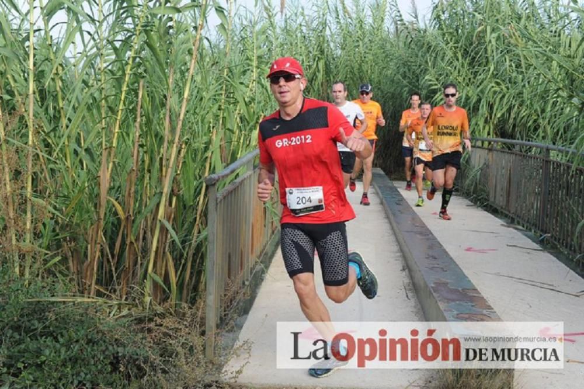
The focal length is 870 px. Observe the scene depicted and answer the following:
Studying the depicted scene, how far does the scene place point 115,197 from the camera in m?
5.41

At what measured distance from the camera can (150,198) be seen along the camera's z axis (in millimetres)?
5207

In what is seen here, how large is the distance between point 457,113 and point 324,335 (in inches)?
276

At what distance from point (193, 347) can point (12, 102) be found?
2.08 meters

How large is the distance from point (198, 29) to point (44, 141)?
1211 mm

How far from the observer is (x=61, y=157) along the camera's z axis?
5.10m

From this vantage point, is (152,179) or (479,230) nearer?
(152,179)

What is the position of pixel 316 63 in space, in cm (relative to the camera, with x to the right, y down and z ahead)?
(49, -266, 1781)

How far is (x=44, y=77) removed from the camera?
17.7ft

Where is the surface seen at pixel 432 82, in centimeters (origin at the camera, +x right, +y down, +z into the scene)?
(252, -202, 1570)

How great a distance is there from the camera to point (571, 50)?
24.7ft

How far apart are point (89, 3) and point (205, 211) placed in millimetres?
1436

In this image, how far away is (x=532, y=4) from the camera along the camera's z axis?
14914mm

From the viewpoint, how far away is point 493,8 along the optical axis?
1548cm

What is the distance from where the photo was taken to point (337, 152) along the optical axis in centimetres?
504

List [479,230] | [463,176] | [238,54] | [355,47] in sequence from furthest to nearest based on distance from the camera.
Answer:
[355,47] → [463,176] → [479,230] → [238,54]

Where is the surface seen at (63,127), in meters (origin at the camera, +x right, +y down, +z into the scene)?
(-1.31, -0.38, 4.99)

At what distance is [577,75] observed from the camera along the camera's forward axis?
22.8 feet

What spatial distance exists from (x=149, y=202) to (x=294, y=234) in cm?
86

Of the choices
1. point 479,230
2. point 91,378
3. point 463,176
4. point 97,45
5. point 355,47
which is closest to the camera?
point 91,378

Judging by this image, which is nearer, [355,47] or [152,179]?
[152,179]

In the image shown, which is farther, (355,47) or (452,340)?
(355,47)

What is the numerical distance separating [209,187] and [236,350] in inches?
36.8
